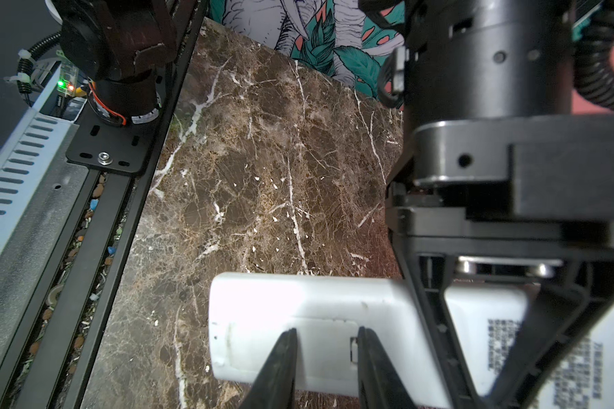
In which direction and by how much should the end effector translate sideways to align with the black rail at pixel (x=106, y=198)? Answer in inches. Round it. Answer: Left 10 in
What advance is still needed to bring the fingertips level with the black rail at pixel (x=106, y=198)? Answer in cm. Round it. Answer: 19 cm
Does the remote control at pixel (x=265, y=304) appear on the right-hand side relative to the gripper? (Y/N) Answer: N
